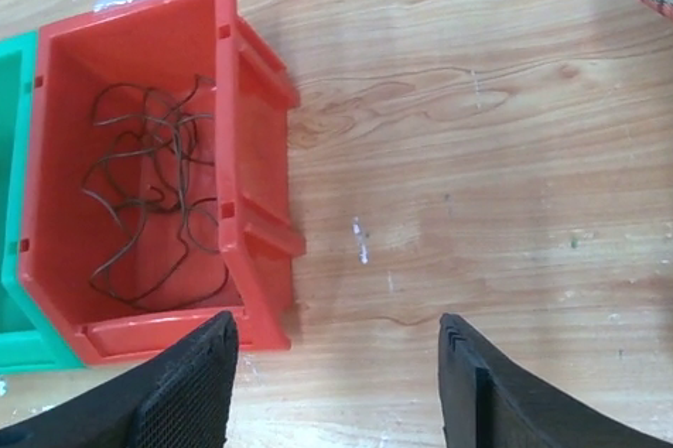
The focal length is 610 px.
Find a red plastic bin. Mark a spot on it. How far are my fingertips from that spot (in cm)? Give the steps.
Where the fingertips would meet: pixel (339, 329), depth ≈ 14.9 cm
Red plastic bin: pixel (171, 40), depth ≈ 32.7 cm
Forward = object depth - fingertip depth = 32.7 - 14.9 = 17.8 cm
Right of the fingertips ≈ -9.8 cm
Down from the fingertips ≈ -13.2 cm
Distance = sqrt(forward^2 + right^2 + down^2) = sqrt(17.8^2 + (-9.8)^2 + (-13.2)^2) = 24.2 cm
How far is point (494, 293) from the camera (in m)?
0.295
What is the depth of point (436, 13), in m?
0.339
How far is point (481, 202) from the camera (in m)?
0.307
